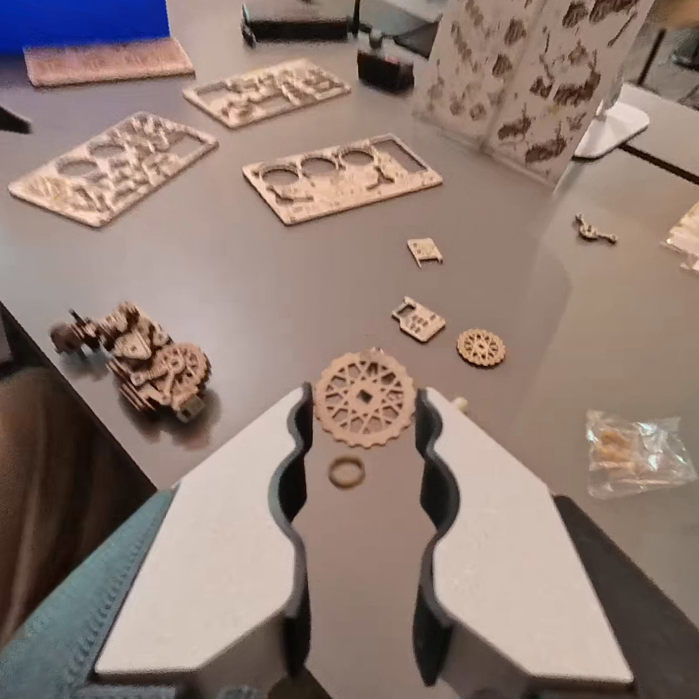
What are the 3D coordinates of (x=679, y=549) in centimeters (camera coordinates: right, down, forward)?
(18.0, 11.1, 24.4)

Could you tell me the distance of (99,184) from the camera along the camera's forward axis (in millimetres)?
456

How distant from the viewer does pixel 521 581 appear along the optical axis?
0.069 metres

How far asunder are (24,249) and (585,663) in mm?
446

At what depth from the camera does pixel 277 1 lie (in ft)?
2.711

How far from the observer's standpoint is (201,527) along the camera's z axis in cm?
8.1

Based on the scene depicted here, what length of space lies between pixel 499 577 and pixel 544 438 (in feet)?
0.804

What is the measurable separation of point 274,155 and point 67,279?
23.2 centimetres

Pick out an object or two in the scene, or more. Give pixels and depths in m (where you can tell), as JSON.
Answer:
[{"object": "standing instruction sheet", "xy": [542, 53], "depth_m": 0.492}, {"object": "small wooden ring", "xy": [343, 473]}, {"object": "plastic bag", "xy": [635, 450], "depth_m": 0.282}, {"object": "large wooden gear wheel", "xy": [363, 396], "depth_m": 0.155}, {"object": "small gear", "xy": [480, 349], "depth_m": 0.341}]

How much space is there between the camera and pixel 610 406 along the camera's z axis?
1.028 ft

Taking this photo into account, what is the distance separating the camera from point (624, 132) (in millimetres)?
589

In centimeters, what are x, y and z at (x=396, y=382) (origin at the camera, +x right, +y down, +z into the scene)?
(1.6, 1.3, 15.5)

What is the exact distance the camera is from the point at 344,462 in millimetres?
275

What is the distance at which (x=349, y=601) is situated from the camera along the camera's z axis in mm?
219
